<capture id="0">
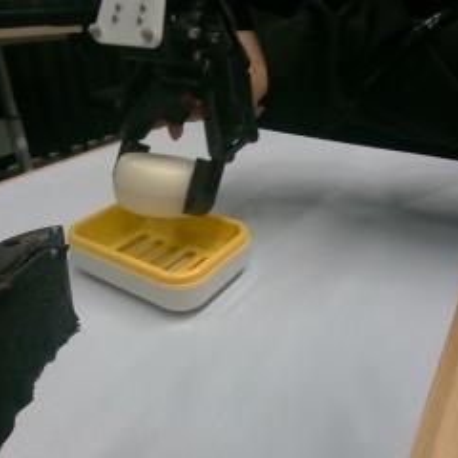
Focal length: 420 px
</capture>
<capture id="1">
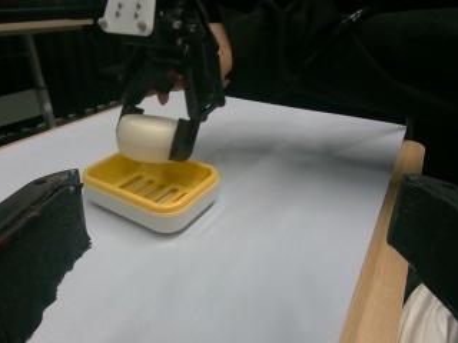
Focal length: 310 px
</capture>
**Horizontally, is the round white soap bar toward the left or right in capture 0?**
Left

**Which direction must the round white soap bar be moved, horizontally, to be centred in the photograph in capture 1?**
Right

